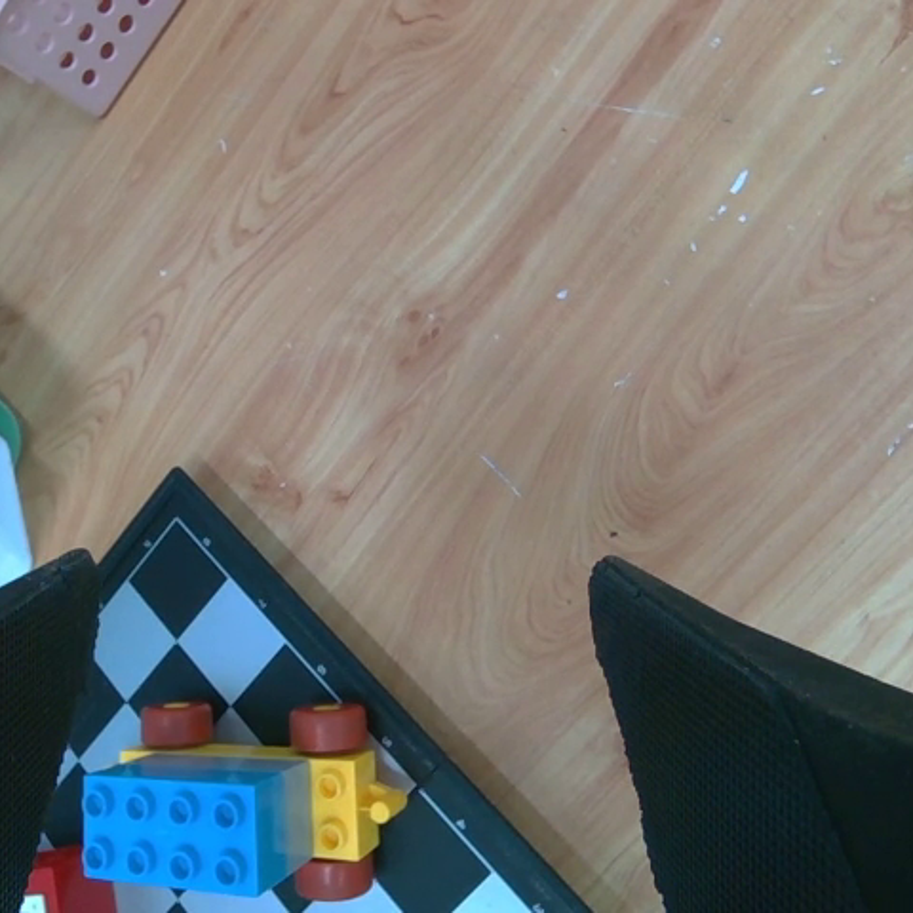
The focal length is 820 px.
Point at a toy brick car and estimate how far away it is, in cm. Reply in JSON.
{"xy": [215, 818], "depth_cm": 24.1}
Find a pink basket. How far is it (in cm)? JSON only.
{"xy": [71, 42], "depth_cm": 36.3}
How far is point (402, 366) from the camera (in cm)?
32.9
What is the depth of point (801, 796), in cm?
7.9
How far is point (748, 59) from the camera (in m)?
0.29
